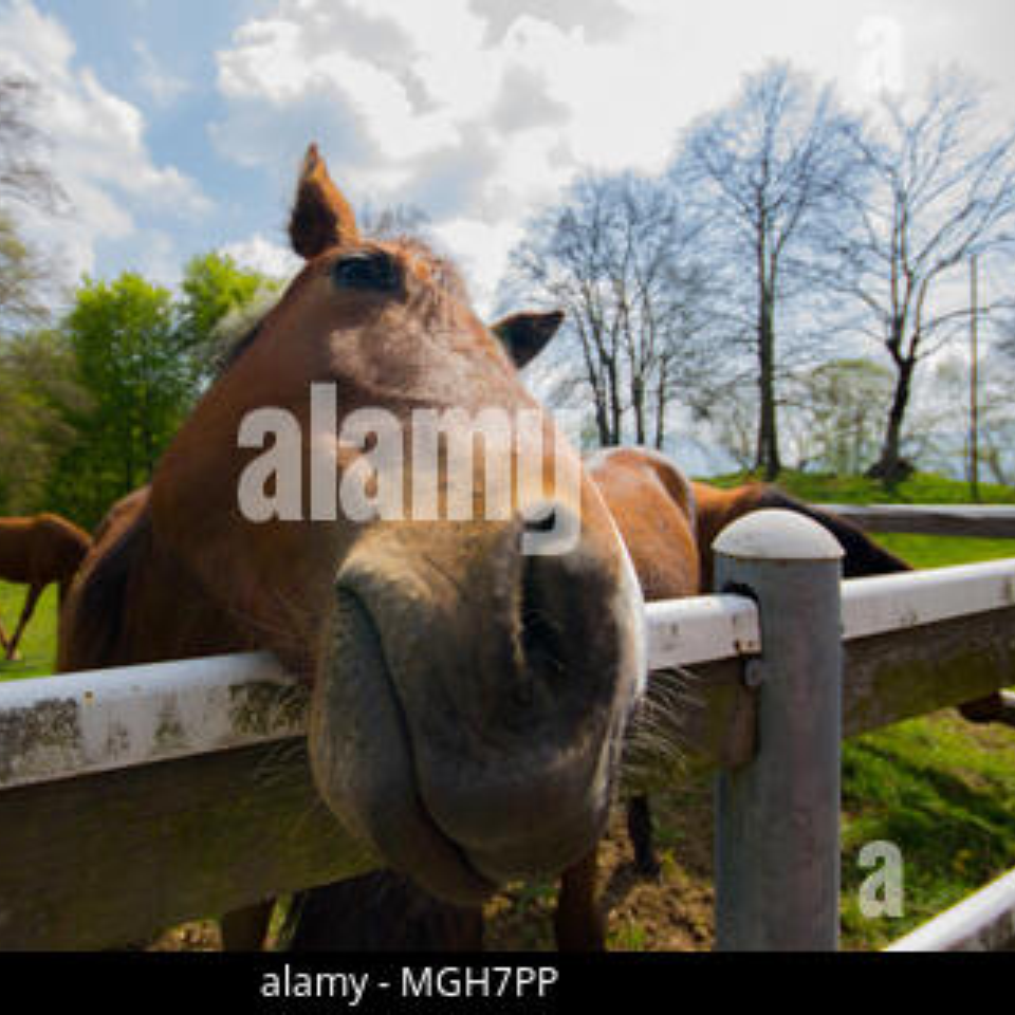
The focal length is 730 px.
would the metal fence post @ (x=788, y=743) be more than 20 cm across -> no
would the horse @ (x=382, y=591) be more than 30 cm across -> yes
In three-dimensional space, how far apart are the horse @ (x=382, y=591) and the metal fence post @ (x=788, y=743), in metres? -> 0.440 m
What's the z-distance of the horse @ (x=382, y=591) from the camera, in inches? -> 21.1 in
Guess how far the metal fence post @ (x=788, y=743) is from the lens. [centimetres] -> 68.8 cm
